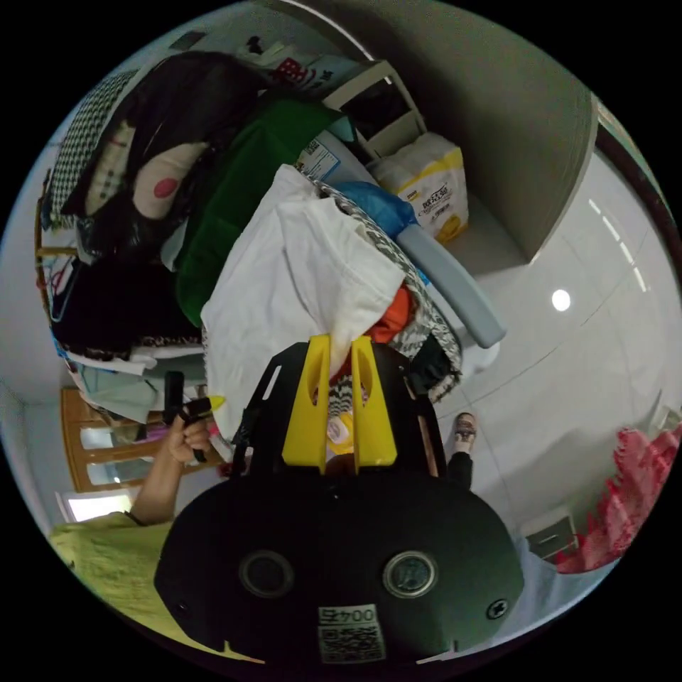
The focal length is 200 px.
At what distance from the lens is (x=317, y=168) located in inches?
19.02

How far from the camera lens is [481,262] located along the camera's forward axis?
956 millimetres

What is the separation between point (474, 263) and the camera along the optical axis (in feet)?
3.218

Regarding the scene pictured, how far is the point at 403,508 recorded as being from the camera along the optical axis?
4.3 cm
